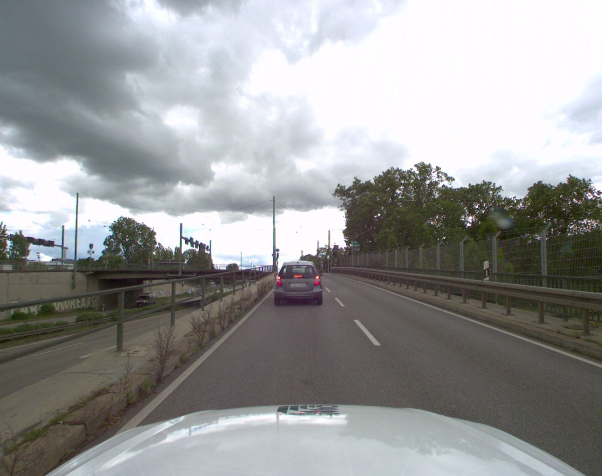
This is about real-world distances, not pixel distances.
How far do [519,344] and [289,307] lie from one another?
7348mm

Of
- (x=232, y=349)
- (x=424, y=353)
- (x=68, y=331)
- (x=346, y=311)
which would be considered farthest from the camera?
(x=68, y=331)

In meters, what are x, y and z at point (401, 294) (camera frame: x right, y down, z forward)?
(4.80, 2.66, 17.60)

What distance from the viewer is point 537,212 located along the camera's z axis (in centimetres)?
6432

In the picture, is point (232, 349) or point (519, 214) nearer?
point (232, 349)

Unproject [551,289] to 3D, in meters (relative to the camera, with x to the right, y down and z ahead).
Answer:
(5.21, 1.05, 7.64)

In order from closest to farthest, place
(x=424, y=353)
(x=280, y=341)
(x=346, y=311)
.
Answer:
(x=424, y=353), (x=280, y=341), (x=346, y=311)

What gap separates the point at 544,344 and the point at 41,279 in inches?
2295

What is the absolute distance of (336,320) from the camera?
9.74m

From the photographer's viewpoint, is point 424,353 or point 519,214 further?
point 519,214

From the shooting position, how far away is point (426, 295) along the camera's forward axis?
15.2 metres

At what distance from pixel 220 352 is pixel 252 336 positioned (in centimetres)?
140

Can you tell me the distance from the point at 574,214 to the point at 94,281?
8005cm

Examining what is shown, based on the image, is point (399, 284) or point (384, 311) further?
point (399, 284)

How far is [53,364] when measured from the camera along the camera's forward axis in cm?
1817

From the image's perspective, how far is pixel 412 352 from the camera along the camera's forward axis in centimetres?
624

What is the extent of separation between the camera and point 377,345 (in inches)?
267

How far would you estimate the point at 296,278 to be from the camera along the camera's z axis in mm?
13078

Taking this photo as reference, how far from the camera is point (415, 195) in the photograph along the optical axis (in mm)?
44994

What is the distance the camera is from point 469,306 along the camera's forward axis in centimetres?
1129

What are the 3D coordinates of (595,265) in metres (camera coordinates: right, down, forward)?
(6.25, 0.58, 7.83)

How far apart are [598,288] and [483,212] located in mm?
63163

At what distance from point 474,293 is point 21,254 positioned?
229 feet
